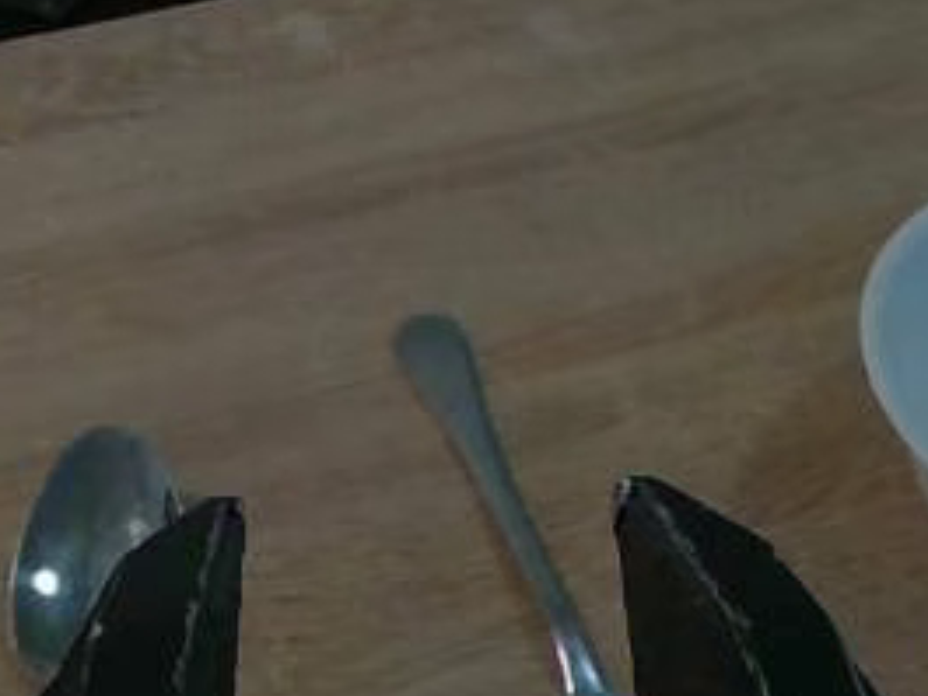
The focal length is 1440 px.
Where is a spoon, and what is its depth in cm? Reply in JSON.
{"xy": [85, 540], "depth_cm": 30.1}
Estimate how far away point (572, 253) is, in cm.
39.2
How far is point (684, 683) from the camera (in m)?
0.090
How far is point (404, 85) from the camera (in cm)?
47.2
